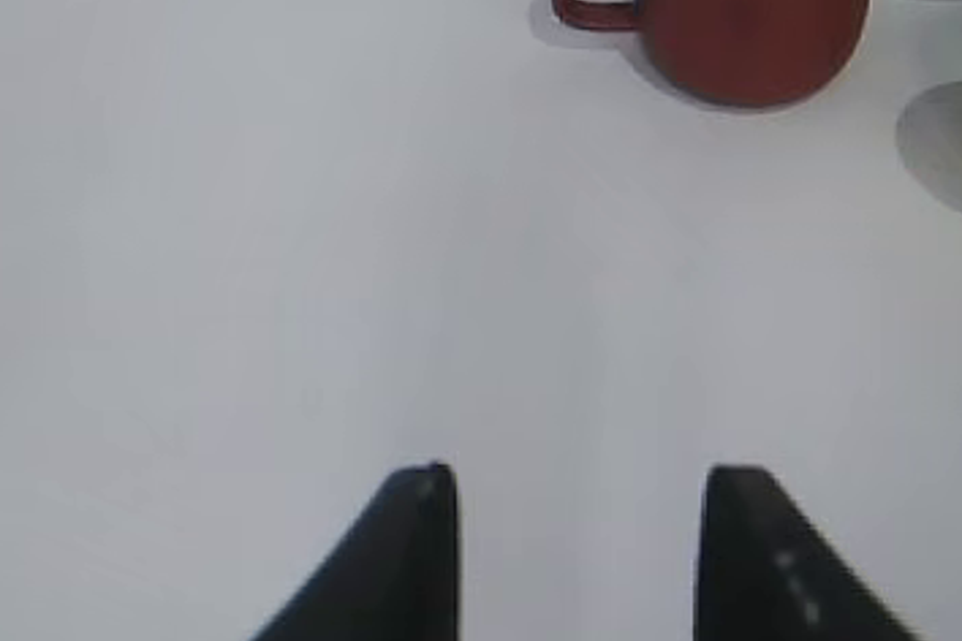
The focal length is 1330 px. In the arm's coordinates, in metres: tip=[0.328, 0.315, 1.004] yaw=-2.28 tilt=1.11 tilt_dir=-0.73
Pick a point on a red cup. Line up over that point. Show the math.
Red cup: pixel (792, 17)
Where the gripper would land: below the image
Gap right in the image ≈ 0.090 m
Gap up in the image ≈ 0.313 m
Image right, in the arm's axes = (cos(yaw), sin(yaw)) = (cos(-2.28), sin(-2.28)) = (-0.651, -0.759)
Image up, in the arm's axes = (-sin(yaw), cos(yaw)) = (0.759, -0.651)
Move = gap right × image right + gap up × image up = 0.090 × (-0.651, -0.759) + 0.313 × (0.759, -0.651) = (0.179, -0.272) m
Goal = tip + move = (0.328, 0.315) + (0.179, -0.272) = (0.507, 0.043) m
Distance to move = √(0.179² + (-0.272)²) = 0.326 m
Lined up already (within 0.02 m)? 0.326 ≥ 0.02, so no
